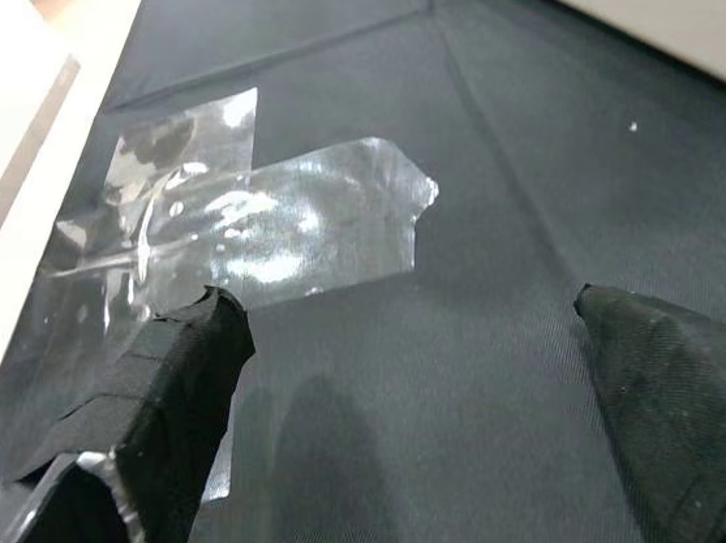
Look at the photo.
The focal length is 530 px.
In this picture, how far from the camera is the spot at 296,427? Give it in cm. 12.4 cm
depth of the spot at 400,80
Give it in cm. 19.8 cm
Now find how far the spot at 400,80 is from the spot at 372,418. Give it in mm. 131 mm
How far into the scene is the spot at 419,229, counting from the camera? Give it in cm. 14.8 cm
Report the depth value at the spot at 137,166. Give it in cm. 20.8 cm
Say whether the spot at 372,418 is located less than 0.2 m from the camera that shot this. yep
